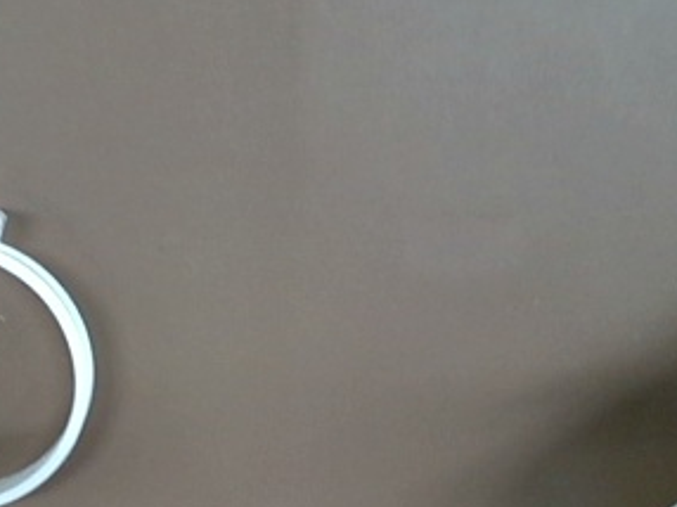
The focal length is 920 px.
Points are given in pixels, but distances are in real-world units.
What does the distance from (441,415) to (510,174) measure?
14.5 cm

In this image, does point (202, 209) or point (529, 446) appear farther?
point (529, 446)

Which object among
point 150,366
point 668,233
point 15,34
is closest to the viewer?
point 15,34

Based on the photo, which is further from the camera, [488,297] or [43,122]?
[488,297]

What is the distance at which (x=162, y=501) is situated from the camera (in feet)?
1.760

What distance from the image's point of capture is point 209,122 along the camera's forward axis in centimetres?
51.1

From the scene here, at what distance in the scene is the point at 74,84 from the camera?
497 millimetres

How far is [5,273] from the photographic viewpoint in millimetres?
504

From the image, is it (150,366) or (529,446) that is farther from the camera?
(529,446)

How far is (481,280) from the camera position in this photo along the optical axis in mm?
546

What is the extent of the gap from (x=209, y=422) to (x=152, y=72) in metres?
0.204

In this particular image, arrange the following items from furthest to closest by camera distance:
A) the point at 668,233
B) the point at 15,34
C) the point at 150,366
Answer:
the point at 668,233
the point at 150,366
the point at 15,34

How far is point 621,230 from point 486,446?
0.147 meters

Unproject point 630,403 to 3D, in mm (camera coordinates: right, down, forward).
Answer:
(171, 90, 569)

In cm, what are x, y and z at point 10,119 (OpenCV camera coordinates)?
(-18.2, -7.5, 49.4)

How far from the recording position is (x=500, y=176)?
1.769ft

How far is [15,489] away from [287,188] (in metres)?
0.235

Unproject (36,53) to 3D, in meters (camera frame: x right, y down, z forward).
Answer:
(-0.166, -0.110, 0.492)

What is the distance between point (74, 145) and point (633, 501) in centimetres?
39.4

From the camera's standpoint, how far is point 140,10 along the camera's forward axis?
1.633ft

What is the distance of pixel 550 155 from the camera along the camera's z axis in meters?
0.542

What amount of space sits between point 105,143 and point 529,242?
247mm

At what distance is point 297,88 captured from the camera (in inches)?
20.30
